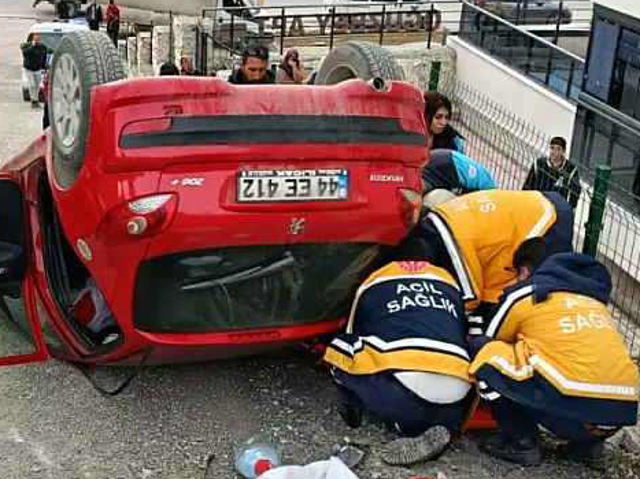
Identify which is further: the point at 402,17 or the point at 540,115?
the point at 402,17

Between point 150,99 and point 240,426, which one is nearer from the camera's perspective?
point 150,99

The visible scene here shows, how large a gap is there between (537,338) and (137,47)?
50.0 feet

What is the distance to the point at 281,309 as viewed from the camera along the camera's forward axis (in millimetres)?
4802

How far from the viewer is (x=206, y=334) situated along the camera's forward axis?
469 centimetres

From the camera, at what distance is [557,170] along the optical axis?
321 inches

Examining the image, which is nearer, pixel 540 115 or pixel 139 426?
pixel 139 426

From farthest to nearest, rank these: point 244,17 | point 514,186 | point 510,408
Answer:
point 244,17 → point 514,186 → point 510,408

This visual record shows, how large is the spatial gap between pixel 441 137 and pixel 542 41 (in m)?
8.50

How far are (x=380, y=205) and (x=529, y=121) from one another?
11333 mm

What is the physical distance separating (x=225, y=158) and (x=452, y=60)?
14.9 m

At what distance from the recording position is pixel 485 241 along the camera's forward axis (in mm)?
5483

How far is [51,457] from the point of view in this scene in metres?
4.80

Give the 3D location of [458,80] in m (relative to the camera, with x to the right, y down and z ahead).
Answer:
(2.54, -3.01, 18.33)

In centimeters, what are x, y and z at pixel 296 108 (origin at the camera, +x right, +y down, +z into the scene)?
(-11, -61, 443)

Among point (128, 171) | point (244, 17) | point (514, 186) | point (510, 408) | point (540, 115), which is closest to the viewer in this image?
point (128, 171)

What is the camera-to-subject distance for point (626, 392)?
4698 mm

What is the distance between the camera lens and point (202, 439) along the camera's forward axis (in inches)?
199

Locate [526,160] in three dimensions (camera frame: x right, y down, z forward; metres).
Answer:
(2.17, -0.85, 10.56)

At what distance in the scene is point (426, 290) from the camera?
4.90 metres

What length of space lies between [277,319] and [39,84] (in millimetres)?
11397

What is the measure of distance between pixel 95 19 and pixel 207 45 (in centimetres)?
921

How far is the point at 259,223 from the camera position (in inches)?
170
